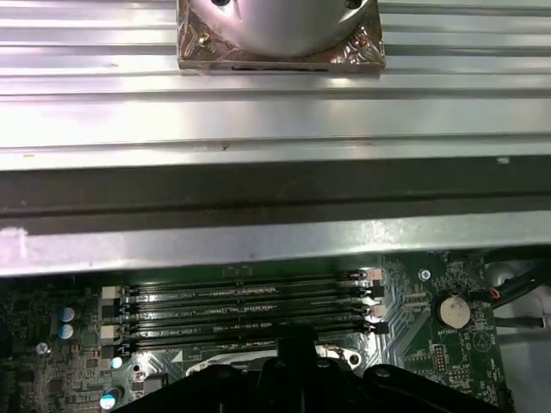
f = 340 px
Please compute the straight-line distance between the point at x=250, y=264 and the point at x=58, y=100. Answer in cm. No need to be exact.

18 cm

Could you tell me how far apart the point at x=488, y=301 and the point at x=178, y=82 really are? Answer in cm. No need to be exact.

26 cm

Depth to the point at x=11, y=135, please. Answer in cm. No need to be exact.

23 cm

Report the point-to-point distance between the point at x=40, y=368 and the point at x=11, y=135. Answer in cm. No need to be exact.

15 cm

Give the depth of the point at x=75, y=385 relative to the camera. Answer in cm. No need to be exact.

19 cm

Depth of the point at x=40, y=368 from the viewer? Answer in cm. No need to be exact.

19 cm

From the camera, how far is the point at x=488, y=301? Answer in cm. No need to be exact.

22 cm

